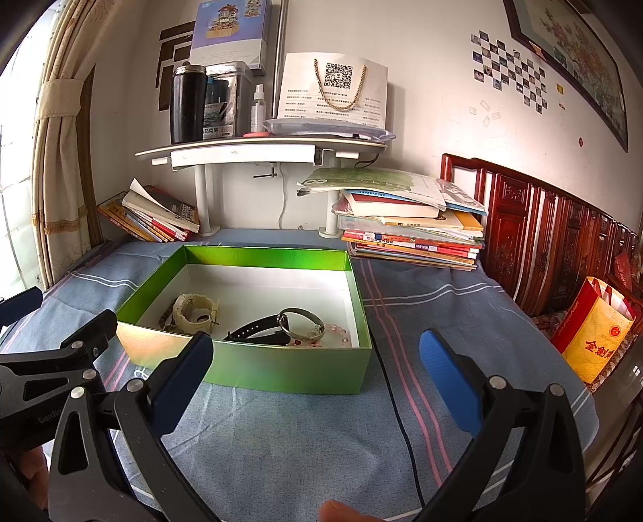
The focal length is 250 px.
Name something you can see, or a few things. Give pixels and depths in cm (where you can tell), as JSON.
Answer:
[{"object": "green box", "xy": [281, 372], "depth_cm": 21.2}, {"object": "pale pink bead bracelet", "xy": [338, 335]}, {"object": "thin silver bangle", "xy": [302, 321]}, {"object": "black strap watch", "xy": [257, 331], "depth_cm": 29.9}, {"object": "white paper bag", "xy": [334, 86], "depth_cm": 43.3}]

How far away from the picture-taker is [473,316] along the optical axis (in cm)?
34.4

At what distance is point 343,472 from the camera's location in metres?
0.152

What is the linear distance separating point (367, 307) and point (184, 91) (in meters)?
0.496

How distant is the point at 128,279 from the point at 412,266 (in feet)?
1.861

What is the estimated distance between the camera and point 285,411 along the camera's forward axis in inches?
8.30

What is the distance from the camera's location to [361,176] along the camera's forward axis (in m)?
0.469

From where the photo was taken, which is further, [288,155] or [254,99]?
[254,99]

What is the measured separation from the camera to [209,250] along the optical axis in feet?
1.229

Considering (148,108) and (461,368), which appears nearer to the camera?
(461,368)

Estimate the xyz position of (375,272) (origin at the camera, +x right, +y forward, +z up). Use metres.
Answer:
(0.106, 0.448, -0.022)

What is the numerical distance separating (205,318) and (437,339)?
31.8 centimetres

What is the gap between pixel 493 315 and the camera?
342 mm

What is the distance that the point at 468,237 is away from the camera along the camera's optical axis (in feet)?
1.428

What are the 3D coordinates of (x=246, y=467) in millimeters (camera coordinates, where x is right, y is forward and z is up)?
(-61, 150, -178)

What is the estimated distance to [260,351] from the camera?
0.651 ft

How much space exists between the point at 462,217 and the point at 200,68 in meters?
0.607

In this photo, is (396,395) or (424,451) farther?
(396,395)
